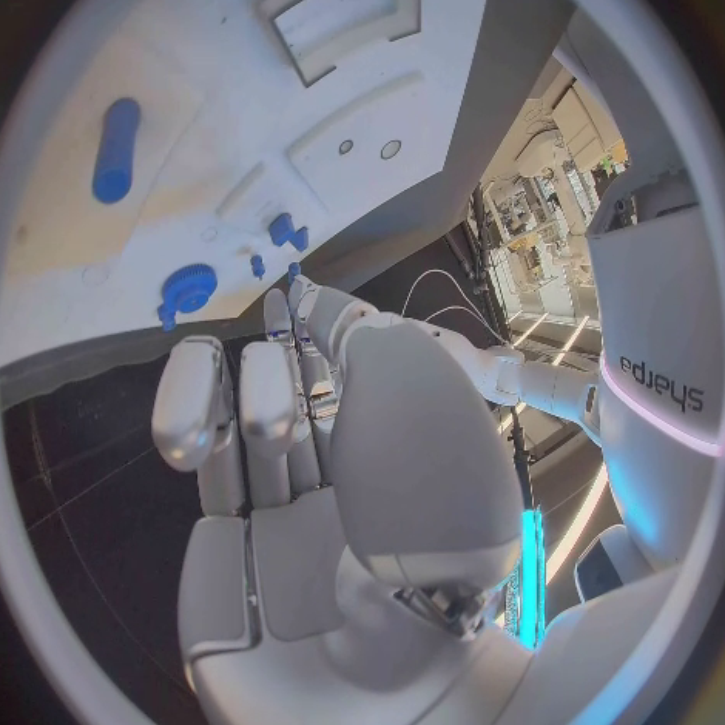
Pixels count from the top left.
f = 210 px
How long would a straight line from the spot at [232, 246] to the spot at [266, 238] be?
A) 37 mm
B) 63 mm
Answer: A) 37 mm
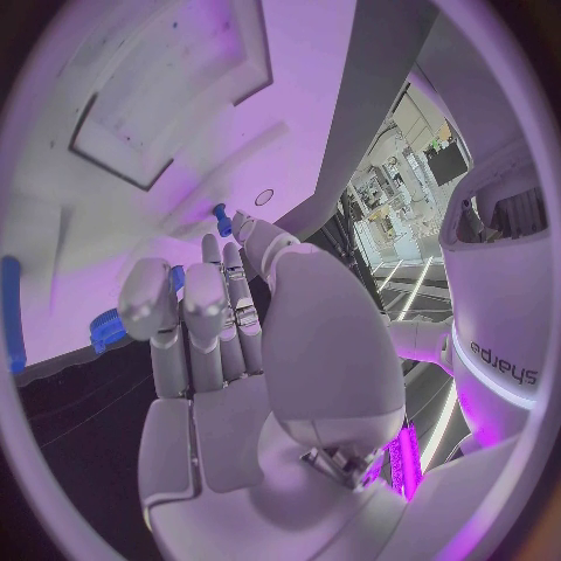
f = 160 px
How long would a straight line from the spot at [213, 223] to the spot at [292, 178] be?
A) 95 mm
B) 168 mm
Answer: A) 95 mm
